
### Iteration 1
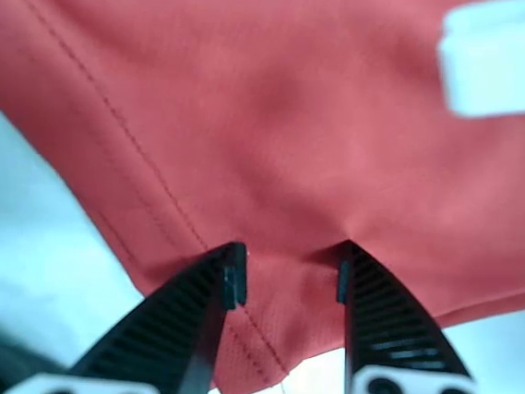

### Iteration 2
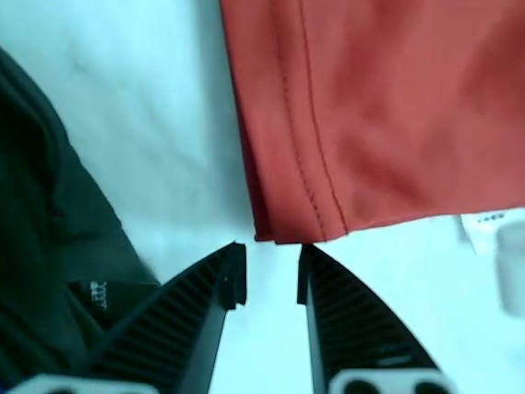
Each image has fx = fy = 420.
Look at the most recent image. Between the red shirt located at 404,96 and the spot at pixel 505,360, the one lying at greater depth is the spot at pixel 505,360.
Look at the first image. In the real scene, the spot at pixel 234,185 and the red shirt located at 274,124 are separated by 2 centimetres, point to point.
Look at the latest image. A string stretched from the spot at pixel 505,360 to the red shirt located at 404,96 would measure 11 centimetres.
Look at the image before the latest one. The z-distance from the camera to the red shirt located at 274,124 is 12 centimetres.
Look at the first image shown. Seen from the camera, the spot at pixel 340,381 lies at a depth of 17 centimetres.
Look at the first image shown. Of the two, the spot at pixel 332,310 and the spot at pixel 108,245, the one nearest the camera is the spot at pixel 108,245.
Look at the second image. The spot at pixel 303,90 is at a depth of 12 centimetres.
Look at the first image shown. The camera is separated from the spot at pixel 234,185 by 12 centimetres.
